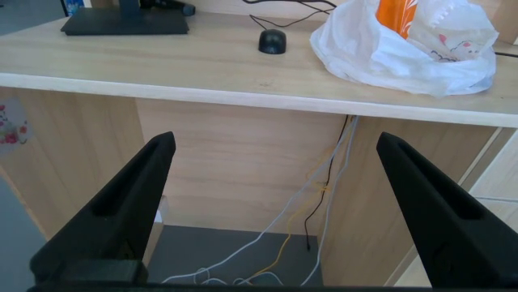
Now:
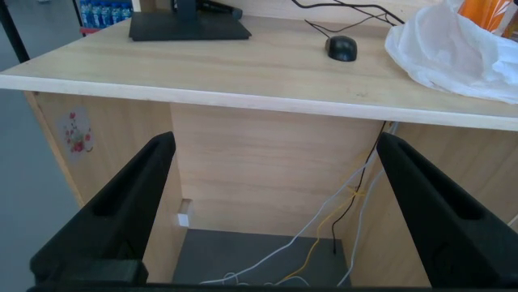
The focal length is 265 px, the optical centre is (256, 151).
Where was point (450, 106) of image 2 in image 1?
[354, 96]
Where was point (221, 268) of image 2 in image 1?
[193, 263]
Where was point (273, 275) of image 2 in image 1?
[244, 270]
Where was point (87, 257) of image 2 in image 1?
on the gripper
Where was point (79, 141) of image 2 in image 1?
[11, 133]
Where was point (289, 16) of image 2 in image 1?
[238, 12]
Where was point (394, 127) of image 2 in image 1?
[355, 121]
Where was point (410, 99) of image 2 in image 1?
[317, 89]
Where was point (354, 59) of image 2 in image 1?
[282, 52]
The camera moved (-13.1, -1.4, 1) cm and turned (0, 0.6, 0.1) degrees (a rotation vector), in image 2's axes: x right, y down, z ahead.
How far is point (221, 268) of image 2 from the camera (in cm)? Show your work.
Match in image 1: (193, 263)
Lens distortion: small
Corrected for the turn = (193, 263) rotated by (0, -0.6, -0.1) degrees = (190, 263)
Disparity in x = 190 - 221 = -31 px
Pixels from centre = 190 - 256 = -66 px
Depth = (focal length * move right - pixels from centre * move ahead) / disparity = (265 * (-13.1) - (-66) * 1) / (-31) = (-3471.5 - (-66)) / (-31) = -3405.5 / (-31) = 109.9 cm
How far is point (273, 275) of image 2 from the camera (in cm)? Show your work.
Match in image 1: (244, 270)
Lens distortion: small
Corrected for the turn = (244, 270) rotated by (0, -0.6, -0.1) degrees = (241, 270)
Disparity in x = 241 - 273 = -32 px
Pixels from centre = 241 - 256 = -15 px
Depth = (focal length * move right - pixels from centre * move ahead) / disparity = (265 * (-13.1) - (-15) * 1) / (-32) = (-3471.5 - (-15)) / (-32) = -3456.5 / (-32) = 108.0 cm
